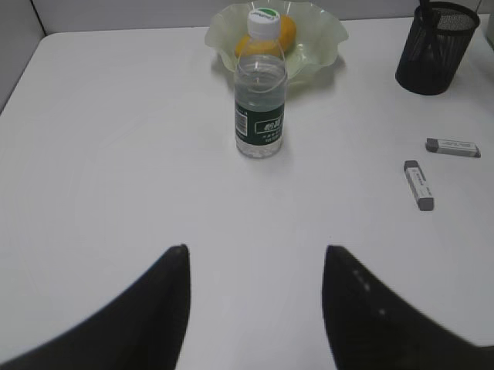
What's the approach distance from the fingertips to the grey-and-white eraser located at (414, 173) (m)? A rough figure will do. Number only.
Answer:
0.32
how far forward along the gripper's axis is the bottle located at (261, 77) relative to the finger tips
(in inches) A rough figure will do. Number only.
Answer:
12
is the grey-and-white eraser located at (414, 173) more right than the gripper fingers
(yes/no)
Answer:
Yes
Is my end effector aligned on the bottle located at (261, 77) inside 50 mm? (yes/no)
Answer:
Yes
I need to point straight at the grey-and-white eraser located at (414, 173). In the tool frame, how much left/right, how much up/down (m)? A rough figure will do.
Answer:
right by 0.19; down by 0.09
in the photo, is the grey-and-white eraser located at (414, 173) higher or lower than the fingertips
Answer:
Higher
